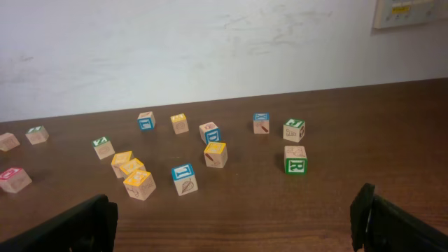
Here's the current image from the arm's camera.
- Cutting a strip off one side of this photo to lose the green block at (295, 166) but keep the blue block at (182, 175), which side should I cut, right or left? Answer in JSON.
- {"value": "right"}
- Which vertical edge of the picture, right or left, is furthest from the green block at (295, 166)? Answer in JSON.
- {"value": "left"}
